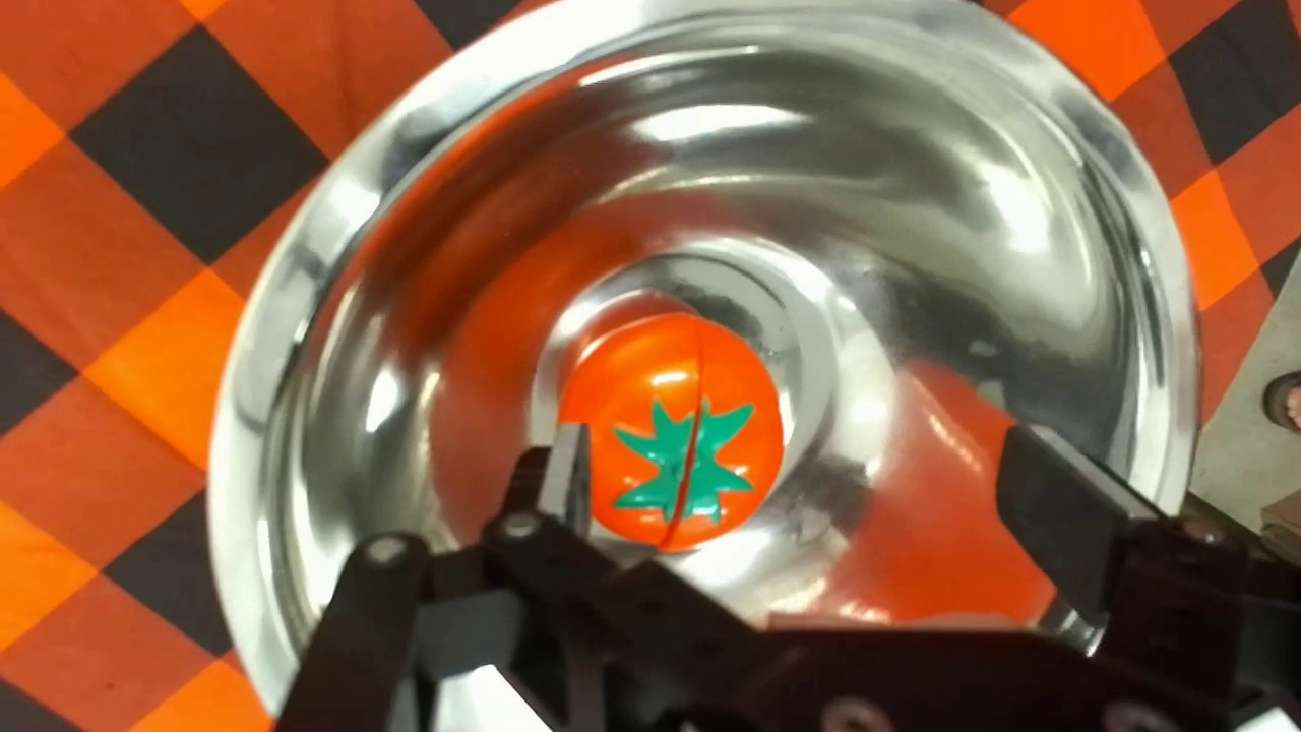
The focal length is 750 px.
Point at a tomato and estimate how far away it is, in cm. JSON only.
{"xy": [651, 392], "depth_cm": 17.3}
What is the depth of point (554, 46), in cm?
12.1
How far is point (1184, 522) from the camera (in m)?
0.120
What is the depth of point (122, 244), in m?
0.179
